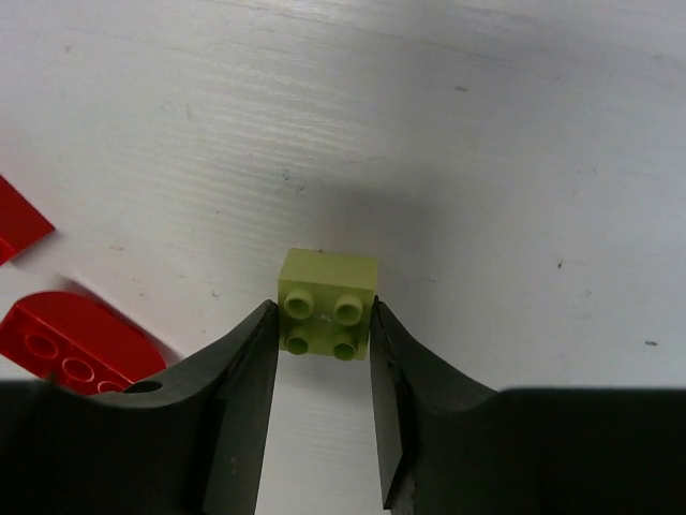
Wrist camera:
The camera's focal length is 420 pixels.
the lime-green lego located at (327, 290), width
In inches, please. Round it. 1 inch
